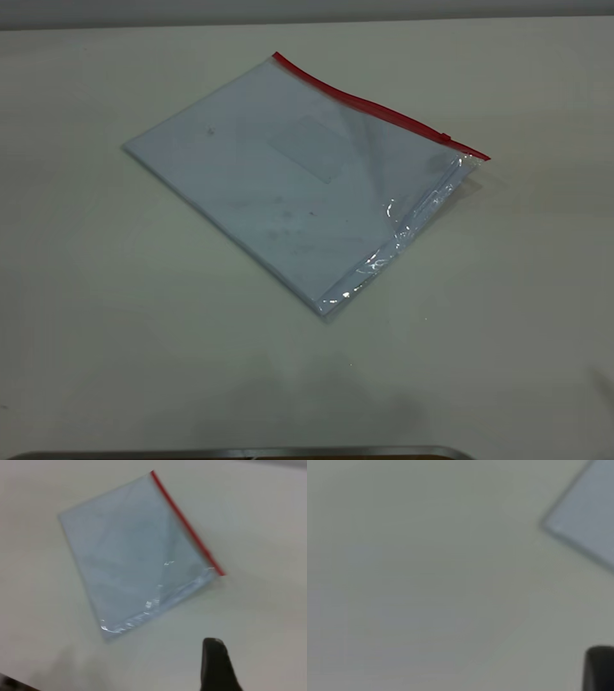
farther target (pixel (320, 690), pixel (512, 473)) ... pixel (512, 473)
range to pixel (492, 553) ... 60 centimeters
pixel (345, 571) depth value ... 59 centimeters
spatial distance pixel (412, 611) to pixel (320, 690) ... 9 centimeters
